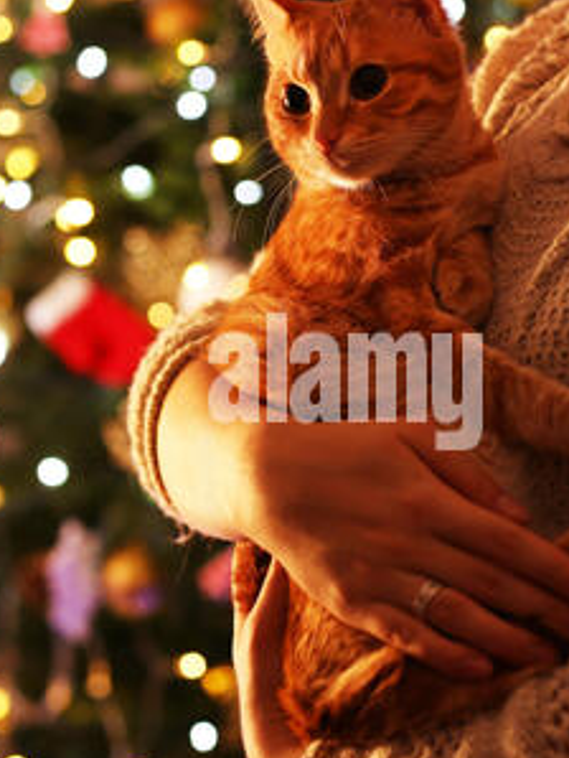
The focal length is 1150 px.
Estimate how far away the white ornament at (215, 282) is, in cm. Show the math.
Edges: (177, 298), (245, 273)
Actual size ≈ 14.1 cm
Apparent size = √((245 − 177)² + (298 − 273)²) = 72 px
Depth = focal length × actual size ÷ apparent size = 1150 × 14.1 ÷ 72 = 225.2 cm
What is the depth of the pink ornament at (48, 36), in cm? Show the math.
Edges: (44, 9), (44, 57)
Actual size ≈ 9.9 cm
Apparent size = 57 − 9 = 48 px
Depth = focal length × actual size ÷ apparent size = 1150 × 9.9 ÷ 48 = 237.2 cm
